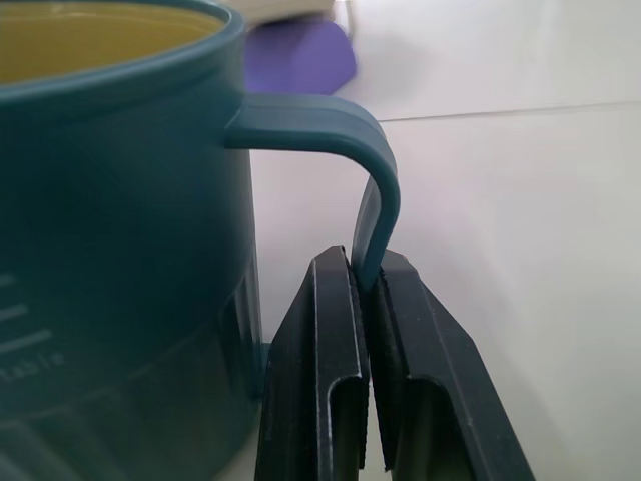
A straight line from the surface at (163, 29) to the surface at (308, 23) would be 168 mm long.
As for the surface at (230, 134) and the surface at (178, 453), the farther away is the surface at (178, 453).
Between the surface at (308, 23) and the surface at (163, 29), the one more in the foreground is the surface at (163, 29).
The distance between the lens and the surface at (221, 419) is 92 mm.
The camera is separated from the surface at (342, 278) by 74 mm.
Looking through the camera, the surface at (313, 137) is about 62 mm away.
